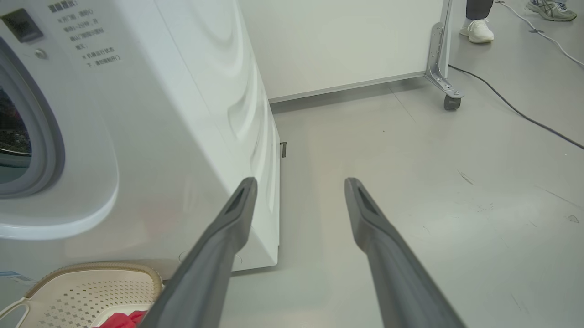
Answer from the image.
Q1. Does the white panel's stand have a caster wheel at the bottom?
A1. Yes, a dark one.

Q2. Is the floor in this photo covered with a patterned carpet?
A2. No, the floor is plain, smooth and grey.

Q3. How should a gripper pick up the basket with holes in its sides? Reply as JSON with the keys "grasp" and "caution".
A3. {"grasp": "Pinch the rim or handle from above and lift slowly, keeping it level", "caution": "Avoid squeezing hard, as the thin sides could bend"}

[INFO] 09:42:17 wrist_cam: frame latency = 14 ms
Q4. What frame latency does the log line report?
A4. The log line reports a frame latency of 14 ms.

Q5. What's the depth to the washer at (182,113)?
A5. 20.9 centimeters

